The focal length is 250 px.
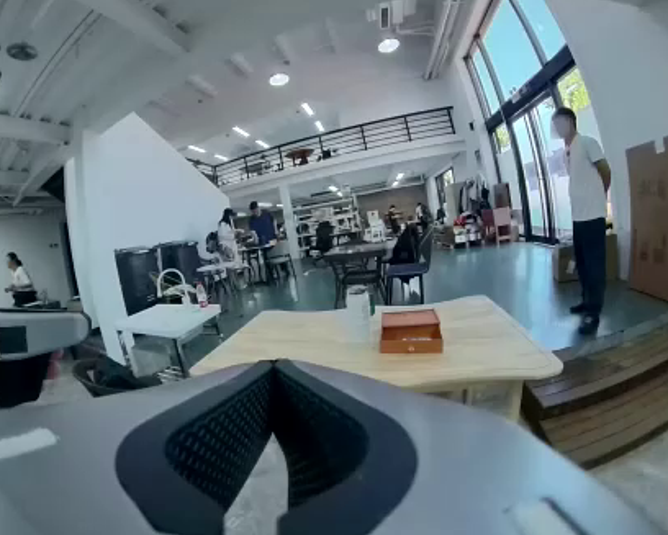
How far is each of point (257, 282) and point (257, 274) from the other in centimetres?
18.2

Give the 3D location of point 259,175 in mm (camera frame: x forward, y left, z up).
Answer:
(6616, 2090, 2644)

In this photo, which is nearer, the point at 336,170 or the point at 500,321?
the point at 500,321

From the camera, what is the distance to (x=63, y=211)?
127.88 inches

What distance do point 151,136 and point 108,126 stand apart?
183.2cm

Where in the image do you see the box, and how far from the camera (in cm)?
[413,331], 104.8 cm

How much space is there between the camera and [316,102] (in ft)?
20.096

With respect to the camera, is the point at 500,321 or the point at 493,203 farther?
the point at 493,203

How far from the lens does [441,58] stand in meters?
4.682

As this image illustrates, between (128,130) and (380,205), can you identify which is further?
(380,205)

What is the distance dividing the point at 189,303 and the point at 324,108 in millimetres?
6716

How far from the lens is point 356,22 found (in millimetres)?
4066

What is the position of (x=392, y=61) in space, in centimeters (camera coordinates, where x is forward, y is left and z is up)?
(559.0, -184.9, 553.3)

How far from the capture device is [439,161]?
6.523 m

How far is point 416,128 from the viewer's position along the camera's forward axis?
6089 mm

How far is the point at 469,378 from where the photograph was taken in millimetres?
729

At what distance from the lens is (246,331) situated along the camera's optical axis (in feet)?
4.358

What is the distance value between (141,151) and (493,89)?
659.9 cm
